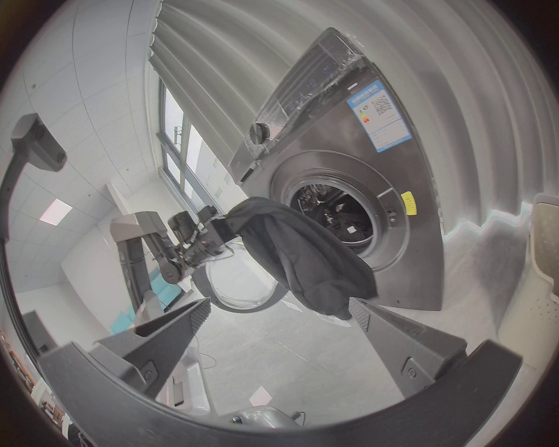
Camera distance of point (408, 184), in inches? 8.9
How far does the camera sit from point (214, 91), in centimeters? 77.4
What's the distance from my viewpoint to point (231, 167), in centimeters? 56.9
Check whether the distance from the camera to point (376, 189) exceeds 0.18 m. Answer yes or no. Yes
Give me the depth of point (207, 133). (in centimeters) 107.2
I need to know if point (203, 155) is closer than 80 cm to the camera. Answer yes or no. No
